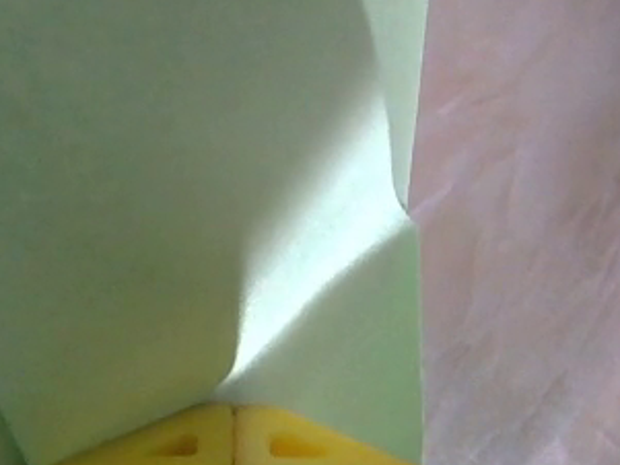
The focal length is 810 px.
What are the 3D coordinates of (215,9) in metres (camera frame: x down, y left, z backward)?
(-0.020, 0.009, -0.072)

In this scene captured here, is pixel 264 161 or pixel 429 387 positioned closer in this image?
pixel 264 161

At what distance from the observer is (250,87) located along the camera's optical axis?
0.079m

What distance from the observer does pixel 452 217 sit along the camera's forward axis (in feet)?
0.389

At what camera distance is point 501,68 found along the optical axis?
0.373ft

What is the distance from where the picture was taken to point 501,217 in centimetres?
13.0

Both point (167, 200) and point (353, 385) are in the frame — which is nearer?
point (167, 200)

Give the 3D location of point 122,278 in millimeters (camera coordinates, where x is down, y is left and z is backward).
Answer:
(4, 18, -76)

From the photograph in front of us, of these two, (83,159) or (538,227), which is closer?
(83,159)

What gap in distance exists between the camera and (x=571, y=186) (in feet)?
0.480

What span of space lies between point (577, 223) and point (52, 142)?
11.4 centimetres

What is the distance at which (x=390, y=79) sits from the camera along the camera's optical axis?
0.095 meters

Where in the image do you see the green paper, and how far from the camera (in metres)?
(54, 23), 0.060 metres

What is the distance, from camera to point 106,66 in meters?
0.065

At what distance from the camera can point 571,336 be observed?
0.173m

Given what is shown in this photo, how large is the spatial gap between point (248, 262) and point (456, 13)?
1.63 inches
